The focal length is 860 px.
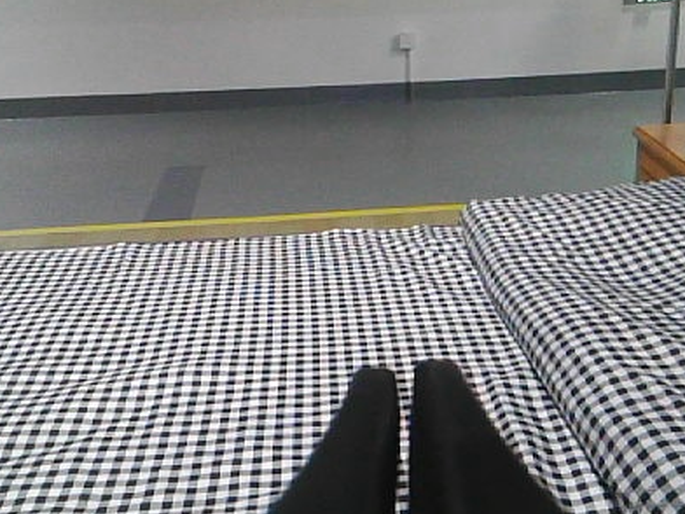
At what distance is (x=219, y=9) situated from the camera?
4.343 m

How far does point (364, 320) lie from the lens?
1.182m

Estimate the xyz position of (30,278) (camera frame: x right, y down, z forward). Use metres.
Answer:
(-0.485, 0.032, 1.401)

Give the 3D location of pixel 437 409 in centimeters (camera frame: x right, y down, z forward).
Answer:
(1.1, 1.8, 10.2)

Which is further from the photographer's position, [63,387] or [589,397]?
[63,387]

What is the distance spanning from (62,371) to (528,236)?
666 mm

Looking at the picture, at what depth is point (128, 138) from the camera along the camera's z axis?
4.066 metres

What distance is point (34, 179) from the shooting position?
3.550m

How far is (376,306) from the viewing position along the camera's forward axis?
122.0 cm

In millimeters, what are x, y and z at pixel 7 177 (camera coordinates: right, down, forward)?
(-1342, -325, 3596)

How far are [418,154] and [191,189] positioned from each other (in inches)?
37.35

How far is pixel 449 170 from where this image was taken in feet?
11.161

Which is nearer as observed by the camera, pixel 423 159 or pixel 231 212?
pixel 231 212

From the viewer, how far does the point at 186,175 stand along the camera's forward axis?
3.490 metres

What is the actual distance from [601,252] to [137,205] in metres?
2.291

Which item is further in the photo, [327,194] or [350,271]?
[327,194]

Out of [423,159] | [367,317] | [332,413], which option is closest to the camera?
[332,413]

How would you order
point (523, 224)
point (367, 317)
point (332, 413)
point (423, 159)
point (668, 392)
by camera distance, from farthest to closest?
point (423, 159) > point (523, 224) > point (367, 317) > point (332, 413) > point (668, 392)

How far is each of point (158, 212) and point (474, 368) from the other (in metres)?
2.230

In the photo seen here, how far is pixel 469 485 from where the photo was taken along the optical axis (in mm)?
85

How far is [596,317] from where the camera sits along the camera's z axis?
1005mm

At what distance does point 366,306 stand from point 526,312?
0.795ft

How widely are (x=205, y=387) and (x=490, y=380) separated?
33.7 cm
